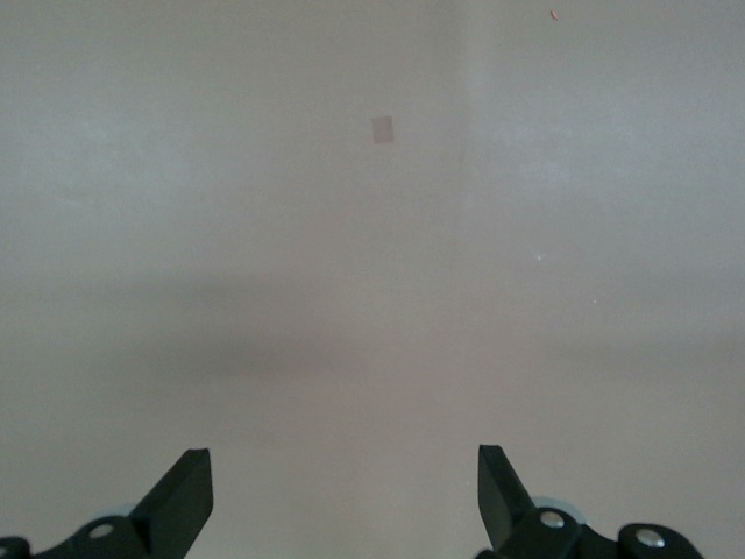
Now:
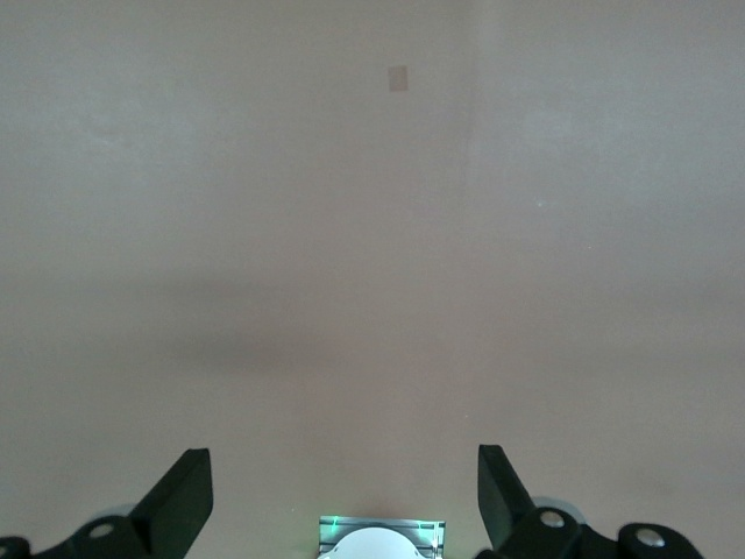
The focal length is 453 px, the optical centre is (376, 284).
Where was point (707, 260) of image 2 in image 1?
[720, 311]
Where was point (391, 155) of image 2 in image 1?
[378, 209]
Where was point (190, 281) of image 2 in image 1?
[167, 345]
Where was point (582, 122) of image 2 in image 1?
[581, 170]
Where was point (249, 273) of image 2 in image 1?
[230, 336]
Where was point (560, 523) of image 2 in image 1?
on the gripper
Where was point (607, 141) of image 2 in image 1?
[608, 189]
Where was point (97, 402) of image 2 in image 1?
[69, 475]
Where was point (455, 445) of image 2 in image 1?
[456, 513]
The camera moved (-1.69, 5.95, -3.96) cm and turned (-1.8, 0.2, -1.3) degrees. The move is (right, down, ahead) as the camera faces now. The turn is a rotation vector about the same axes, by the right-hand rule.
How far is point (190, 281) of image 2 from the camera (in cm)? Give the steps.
Match in image 1: (167, 345)
Lens distortion: small
Corrected for the turn = (167, 345) rotated by (1.8, -0.2, 1.3) degrees = (165, 326)
Disparity in y = 326 − 281 = 45 px
Pixels from centre = 326 − 284 = 42 px
Depth = (focal length × move down − pixels from centre × move ahead) / disparity = (453 × 5.95 − 42 × (-3.96)) / 45 = (2695.35 − (-166.32)) / 45 = 2861.67 / 45 = 63.6 cm
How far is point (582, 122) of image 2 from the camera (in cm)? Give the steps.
Match in image 1: (581, 170)
Lens distortion: small
Corrected for the turn = (581, 170) rotated by (1.8, -0.2, 1.3) degrees = (583, 160)
Disparity in y = 160 − 122 = 38 px
Pixels from centre = 160 − 284 = -124 px
Depth = (focal length × move down − pixels from centre × move ahead) / disparity = (453 × 5.95 − (-124) × (-3.96)) / 38 = (2695.35 − 491.04) / 38 = 2204.31 / 38 = 58.0 cm
